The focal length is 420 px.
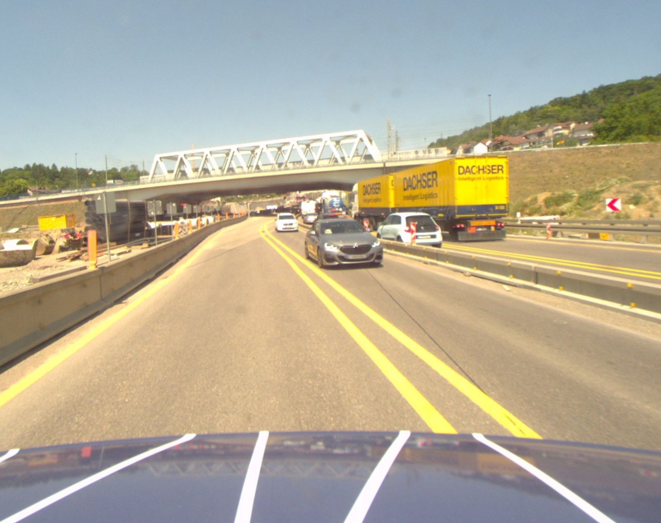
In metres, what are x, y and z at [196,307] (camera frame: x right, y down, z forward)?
(-2.72, 0.91, 8.10)

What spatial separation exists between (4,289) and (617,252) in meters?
20.9

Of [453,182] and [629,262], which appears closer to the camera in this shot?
[629,262]

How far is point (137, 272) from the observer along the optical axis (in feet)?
33.1

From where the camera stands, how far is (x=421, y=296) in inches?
342

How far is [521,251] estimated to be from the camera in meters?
16.9

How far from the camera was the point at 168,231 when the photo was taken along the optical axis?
30403mm

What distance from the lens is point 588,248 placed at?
56.3 feet

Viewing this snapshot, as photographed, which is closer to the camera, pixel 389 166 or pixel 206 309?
pixel 206 309

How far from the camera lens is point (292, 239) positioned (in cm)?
2665

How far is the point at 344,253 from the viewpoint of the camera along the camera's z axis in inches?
506

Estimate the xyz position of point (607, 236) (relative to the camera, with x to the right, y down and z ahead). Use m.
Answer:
(11.32, -1.18, 19.49)

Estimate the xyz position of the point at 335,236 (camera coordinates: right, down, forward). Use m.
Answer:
(0.08, -0.84, 13.60)

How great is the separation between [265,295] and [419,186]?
16.6 meters

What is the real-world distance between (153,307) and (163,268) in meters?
5.27

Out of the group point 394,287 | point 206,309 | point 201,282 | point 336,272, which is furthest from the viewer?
point 336,272

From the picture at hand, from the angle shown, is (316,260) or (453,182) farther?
(453,182)

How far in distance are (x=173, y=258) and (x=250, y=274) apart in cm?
432

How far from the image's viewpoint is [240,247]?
21.6 meters

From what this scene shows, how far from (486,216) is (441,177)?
3.18 m

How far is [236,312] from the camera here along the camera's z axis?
7584 millimetres

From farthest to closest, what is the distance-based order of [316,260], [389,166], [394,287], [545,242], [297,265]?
1. [389,166]
2. [545,242]
3. [297,265]
4. [316,260]
5. [394,287]

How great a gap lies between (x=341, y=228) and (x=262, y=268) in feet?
10.8
